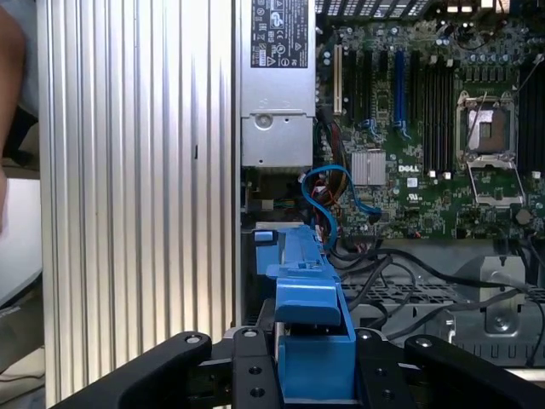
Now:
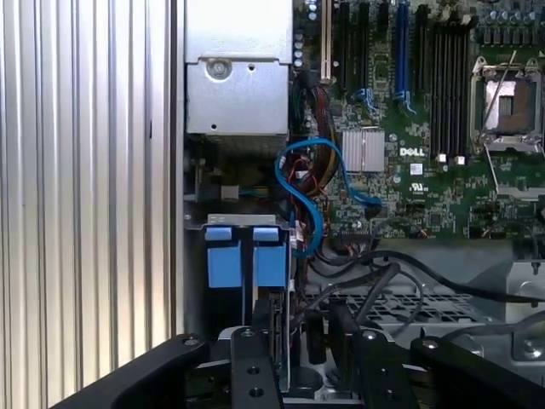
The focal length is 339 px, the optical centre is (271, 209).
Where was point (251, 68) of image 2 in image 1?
[287, 120]
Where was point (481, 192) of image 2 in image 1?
[466, 200]
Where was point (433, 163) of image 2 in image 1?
[425, 177]
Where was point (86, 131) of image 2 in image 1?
[147, 155]
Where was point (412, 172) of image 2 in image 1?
[409, 185]
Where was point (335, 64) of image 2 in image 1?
[346, 100]
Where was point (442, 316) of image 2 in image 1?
[431, 299]
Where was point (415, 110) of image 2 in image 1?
[410, 135]
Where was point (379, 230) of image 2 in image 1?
[382, 232]
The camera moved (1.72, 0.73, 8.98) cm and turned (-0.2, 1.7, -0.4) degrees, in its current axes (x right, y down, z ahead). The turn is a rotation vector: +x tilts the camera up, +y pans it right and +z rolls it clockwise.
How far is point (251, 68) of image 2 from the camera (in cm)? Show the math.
In image 1: (287, 120)
Lens distortion: small
Without the rotation = (287, 120) rotated by (0.2, -1.7, 0.4) degrees = (278, 119)
Disparity in y = 119 - 68 = 51 px
Pixels from centre = 119 - 209 = -90 px
Depth = (focal length * move down - pixels from centre * move ahead) / disparity = (339 * 0.73 - (-90) * 8.98) / 51 = (247.47 - (-808.2)) / 51 = 1055.67 / 51 = 20.7 cm
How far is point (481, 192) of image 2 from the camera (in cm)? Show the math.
In image 1: (466, 200)
Lens distortion: small
Without the rotation = (466, 200) rotated by (0.2, -1.7, 0.4) degrees = (453, 200)
Disparity in x = 453 - 481 = -28 px
Pixels from centre = 453 - 271 = 182 px
Depth = (focal length * move right - pixels from centre * move ahead) / disparity = (339 * 1.72 - 182 * 8.98) / (-28) = (583.08 - 1634.36) / (-28) = -1051.28 / (-28) = 37.5 cm
